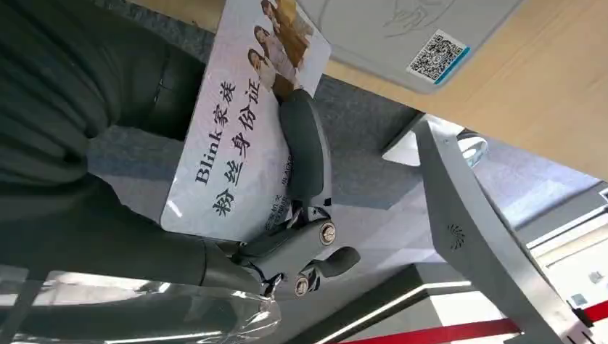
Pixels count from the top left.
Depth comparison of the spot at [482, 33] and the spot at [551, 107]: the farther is the spot at [551, 107].
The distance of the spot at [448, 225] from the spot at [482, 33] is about 122.0 cm.
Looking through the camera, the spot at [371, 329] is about 316.5 cm away.
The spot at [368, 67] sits 14.5 cm from the camera.
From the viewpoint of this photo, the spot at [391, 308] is 312.8 cm away.
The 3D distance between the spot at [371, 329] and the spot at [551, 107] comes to 338.1 cm.
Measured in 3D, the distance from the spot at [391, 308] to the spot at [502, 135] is 325.9 cm.
